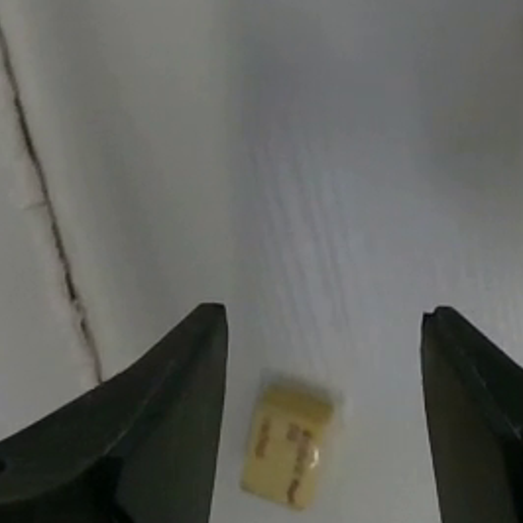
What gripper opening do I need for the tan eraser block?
Around 0.023 m

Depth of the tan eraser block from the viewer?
Around 0.235 m

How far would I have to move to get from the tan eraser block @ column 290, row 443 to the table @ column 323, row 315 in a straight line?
Around 0.041 m

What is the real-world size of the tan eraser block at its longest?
Around 0.038 m

